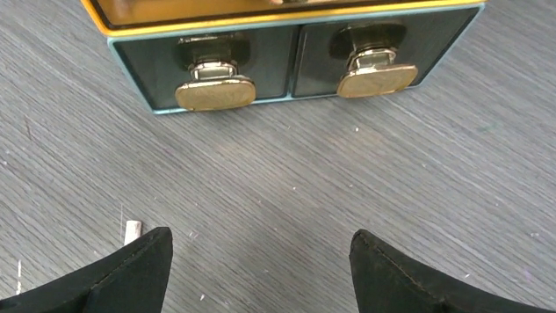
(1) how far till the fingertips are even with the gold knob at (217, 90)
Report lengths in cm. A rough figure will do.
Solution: 7 cm.
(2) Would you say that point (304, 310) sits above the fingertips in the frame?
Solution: No.
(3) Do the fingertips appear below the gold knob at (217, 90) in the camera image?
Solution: Yes.
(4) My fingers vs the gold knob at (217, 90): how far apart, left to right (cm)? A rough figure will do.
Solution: It comes to 2 cm left.
